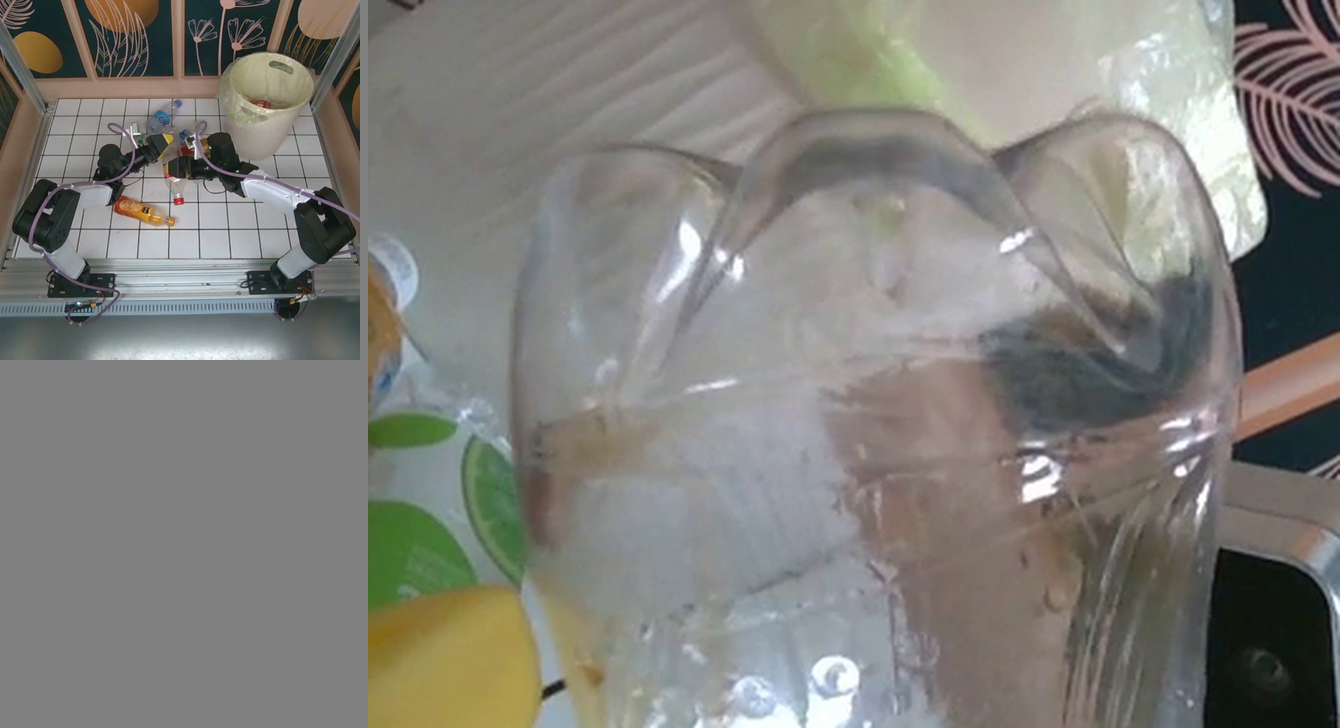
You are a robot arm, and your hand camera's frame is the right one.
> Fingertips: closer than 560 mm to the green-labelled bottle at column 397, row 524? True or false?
True.
